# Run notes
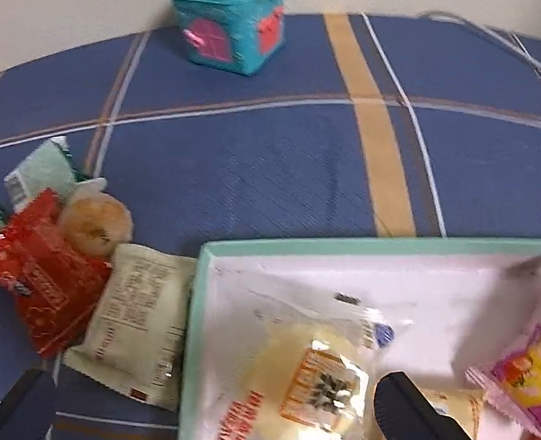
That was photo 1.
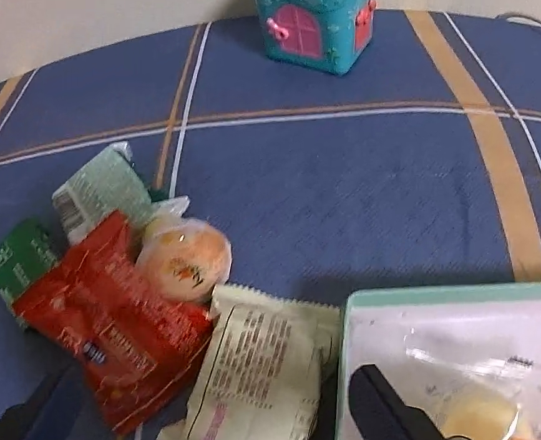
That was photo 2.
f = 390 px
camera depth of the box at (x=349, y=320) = 0.142m
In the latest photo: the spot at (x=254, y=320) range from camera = 0.160m
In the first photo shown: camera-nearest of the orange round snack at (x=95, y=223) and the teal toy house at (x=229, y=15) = the orange round snack
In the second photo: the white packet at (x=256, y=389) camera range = 0.142m
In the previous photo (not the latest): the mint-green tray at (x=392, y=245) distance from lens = 0.198m
